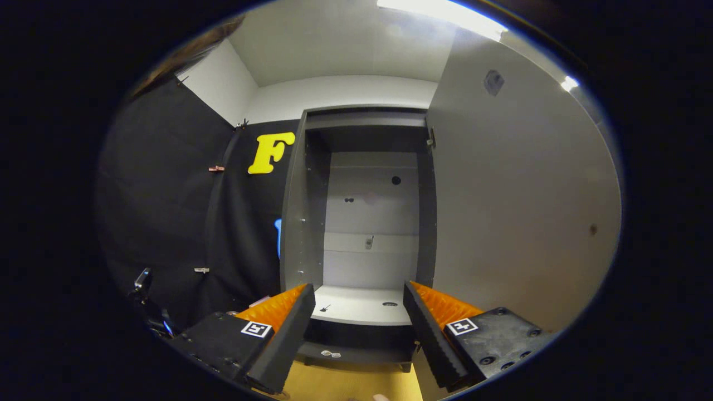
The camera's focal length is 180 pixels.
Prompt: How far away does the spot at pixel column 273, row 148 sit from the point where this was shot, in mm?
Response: approx. 900 mm

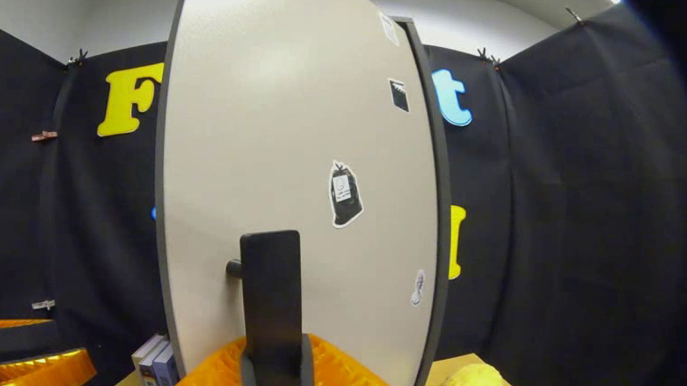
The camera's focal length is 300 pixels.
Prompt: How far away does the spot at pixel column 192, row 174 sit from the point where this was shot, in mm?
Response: approx. 129 mm

